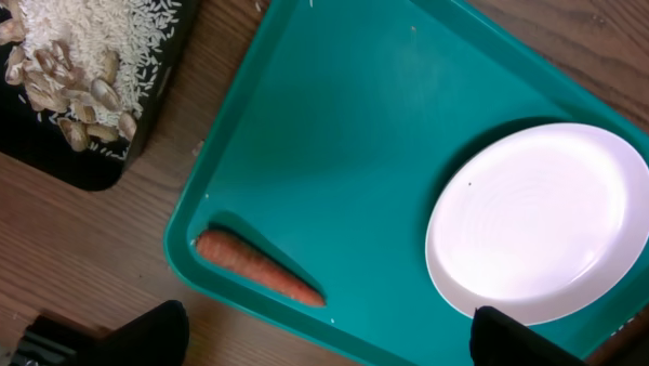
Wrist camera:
To line the gripper up with the white bowl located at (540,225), it needs to move 18.4 cm to the right.
The alignment correction needed for the teal serving tray located at (384,85) in the tool frame is 4.0 cm to the right and 3.1 cm up.
With respect to the fingers, the black tray located at (30,140) is located on the left.
Along the tool axis, the small orange carrot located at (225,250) sits beyond the tool tip by 16.4 cm.
Projected onto the approach axis, the distance from the fingertips to the white bowl comes to 19.3 cm.
The along-axis distance from the fingertips to the teal serving tray located at (384,85) works out to 20.1 cm.
In the gripper's forward direction, the gap from the tips to the black tray located at (30,140) measures 18.2 cm.
